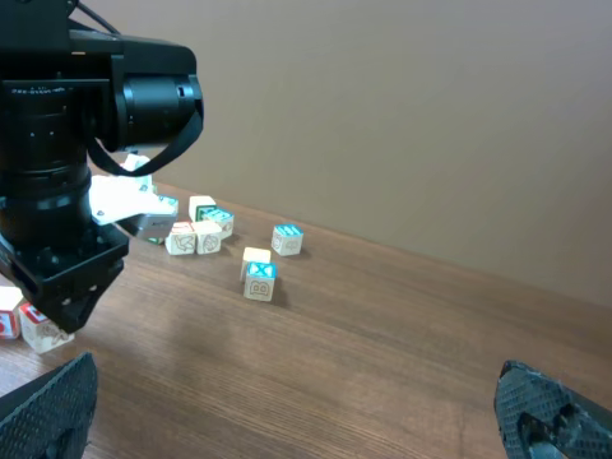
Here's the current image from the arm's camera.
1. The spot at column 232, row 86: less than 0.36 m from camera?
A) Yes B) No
B
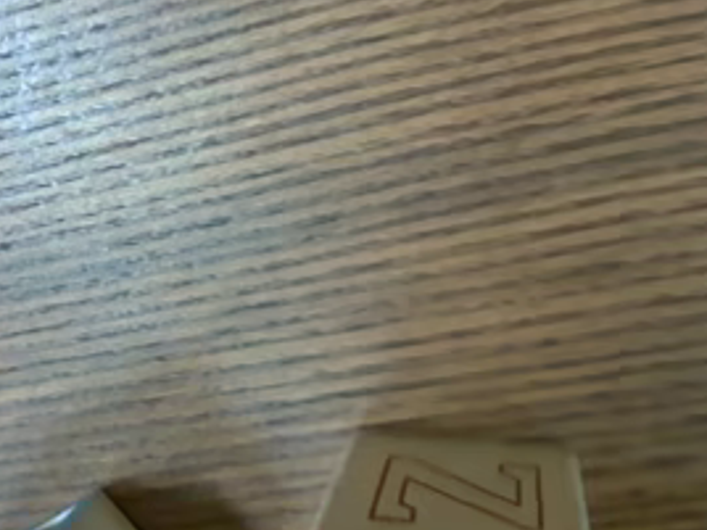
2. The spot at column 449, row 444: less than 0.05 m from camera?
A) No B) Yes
A
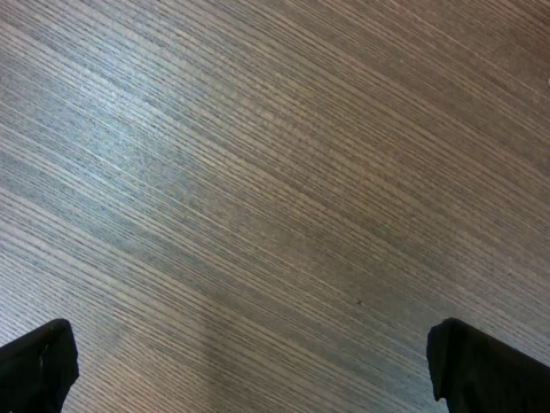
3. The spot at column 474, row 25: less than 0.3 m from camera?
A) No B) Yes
B
